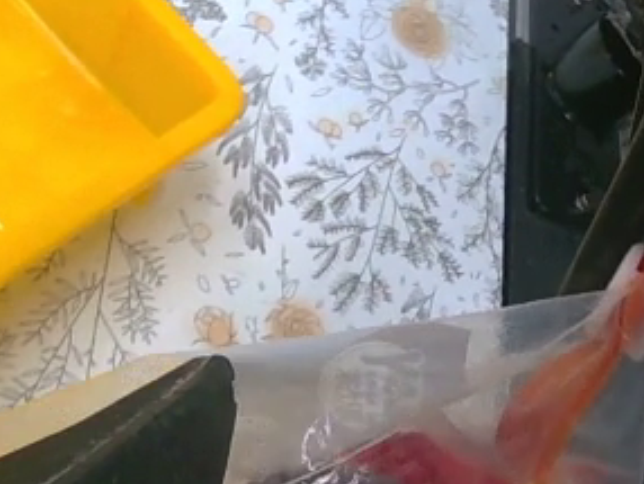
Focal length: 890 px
1. Depth estimate for the surface at [401, 41], please. Use metres.
0.533
2. Depth estimate for the surface at [179, 131], please. Use metres.
0.368
3. Depth estimate for the surface at [52, 449], please. Use metres.
0.105
4. Depth estimate for the surface at [487, 88], please. Use metres.
0.547
5. Depth estimate for the surface at [498, 183], please. Use metres.
0.517
6. Depth estimate for the surface at [208, 21], please. Use metres.
0.478
7. What's the depth of the surface at [161, 460] in this frame in metres?
0.119
8. The surface at [208, 21] to the surface at [52, 449], how far in metres?
0.399
